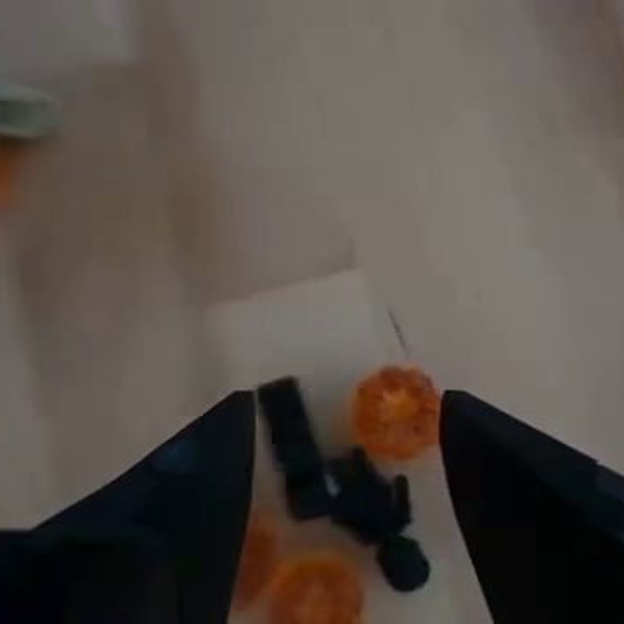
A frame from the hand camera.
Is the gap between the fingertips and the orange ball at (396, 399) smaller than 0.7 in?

No

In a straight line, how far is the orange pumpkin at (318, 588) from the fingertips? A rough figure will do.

5 cm

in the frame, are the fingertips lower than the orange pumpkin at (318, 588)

No

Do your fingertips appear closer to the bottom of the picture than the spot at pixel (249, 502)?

No

